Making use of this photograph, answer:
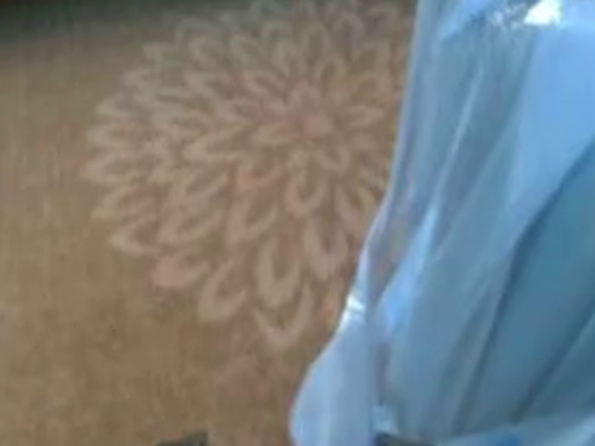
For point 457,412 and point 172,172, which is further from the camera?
point 172,172

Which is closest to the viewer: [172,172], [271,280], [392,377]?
[392,377]

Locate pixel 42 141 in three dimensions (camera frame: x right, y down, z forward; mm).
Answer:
(-244, -58, 661)

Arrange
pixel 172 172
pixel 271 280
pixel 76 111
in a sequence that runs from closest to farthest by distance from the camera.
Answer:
pixel 271 280
pixel 172 172
pixel 76 111

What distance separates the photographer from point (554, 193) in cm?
21.7

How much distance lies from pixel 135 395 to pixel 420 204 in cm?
28.1

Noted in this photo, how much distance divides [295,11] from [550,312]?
643 millimetres

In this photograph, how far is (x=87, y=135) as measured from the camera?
669 millimetres

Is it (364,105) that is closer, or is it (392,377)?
(392,377)

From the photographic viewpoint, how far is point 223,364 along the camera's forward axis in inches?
19.46

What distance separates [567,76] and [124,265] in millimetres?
406

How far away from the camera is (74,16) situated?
82.3 centimetres

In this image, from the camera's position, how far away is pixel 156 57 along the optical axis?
76.5 cm

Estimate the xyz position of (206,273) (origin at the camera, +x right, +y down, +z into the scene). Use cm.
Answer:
(-7.2, 3.0, 55.1)

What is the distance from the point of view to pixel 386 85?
730 mm

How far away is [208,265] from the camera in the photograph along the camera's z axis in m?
0.556

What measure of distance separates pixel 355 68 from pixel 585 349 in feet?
1.795

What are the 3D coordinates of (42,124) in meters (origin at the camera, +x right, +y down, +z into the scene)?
(-0.252, -0.073, 0.683)

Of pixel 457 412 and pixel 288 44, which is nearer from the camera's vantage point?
pixel 457 412

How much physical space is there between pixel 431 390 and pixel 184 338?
29.0 cm

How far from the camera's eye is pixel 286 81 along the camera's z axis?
0.731m

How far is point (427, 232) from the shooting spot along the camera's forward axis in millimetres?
248

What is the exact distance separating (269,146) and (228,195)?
0.226 ft
